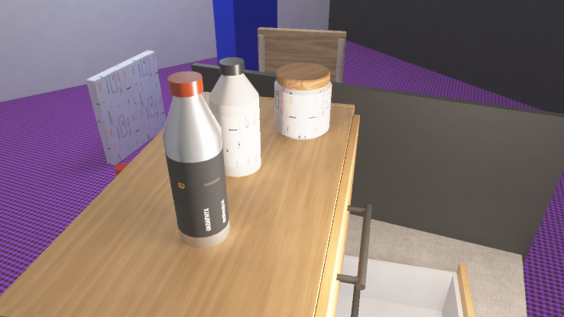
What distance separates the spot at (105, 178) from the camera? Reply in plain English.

About 250.3 centimetres.

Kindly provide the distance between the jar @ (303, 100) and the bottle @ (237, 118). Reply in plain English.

Looks like 12.8 centimetres.

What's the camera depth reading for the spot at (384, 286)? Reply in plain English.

It's 93.9 centimetres away.

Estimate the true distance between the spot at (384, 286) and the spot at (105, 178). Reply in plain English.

201.1 centimetres

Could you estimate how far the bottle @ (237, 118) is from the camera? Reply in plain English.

The bottle @ (237, 118) sits about 52.8 centimetres away.

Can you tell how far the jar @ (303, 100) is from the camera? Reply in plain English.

It's 61.8 centimetres away.

